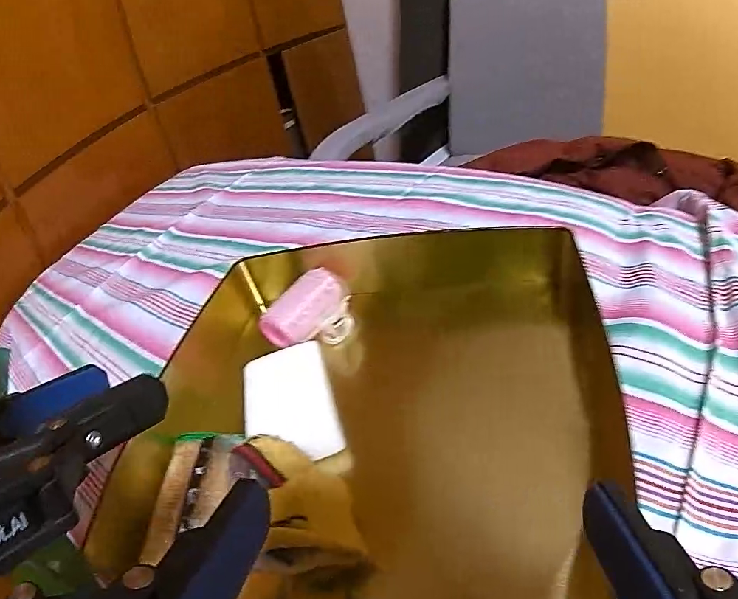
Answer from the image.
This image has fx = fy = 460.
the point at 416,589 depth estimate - 190 millimeters.
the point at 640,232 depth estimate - 370 millimeters.
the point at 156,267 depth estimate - 550 millimeters.
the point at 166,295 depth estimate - 473 millimeters.
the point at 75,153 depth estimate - 787 millimeters.
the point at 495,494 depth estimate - 220 millimeters.
